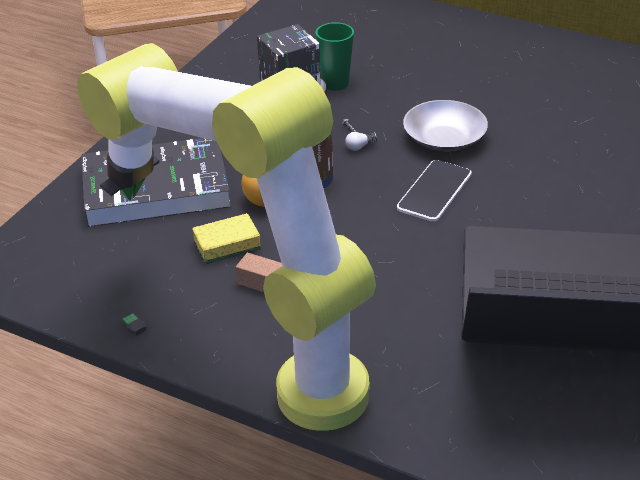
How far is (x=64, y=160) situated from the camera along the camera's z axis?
10.757ft

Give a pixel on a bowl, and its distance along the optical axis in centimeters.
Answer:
[445,124], 190.9 centimeters

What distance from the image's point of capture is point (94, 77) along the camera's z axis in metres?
1.352

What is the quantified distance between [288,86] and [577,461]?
57.6 centimetres

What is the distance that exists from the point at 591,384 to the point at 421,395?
0.222 m

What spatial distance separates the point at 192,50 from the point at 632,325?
8.587ft

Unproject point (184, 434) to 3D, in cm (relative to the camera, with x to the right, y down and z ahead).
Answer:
(-30.0, 43.1, 246.8)

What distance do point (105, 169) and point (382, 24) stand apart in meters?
0.691

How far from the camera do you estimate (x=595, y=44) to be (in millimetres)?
2110

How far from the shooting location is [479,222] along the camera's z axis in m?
1.710

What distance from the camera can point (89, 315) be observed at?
1572mm

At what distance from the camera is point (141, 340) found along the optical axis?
5.025ft

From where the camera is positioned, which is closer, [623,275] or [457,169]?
[623,275]

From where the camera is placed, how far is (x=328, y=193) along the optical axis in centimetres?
177.5

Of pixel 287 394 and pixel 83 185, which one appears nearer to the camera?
pixel 287 394

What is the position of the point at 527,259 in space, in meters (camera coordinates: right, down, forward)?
(0.302, 0.028, 1.623)

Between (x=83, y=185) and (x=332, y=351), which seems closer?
(x=332, y=351)

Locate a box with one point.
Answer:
(255, 271)

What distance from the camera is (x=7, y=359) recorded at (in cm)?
265.9
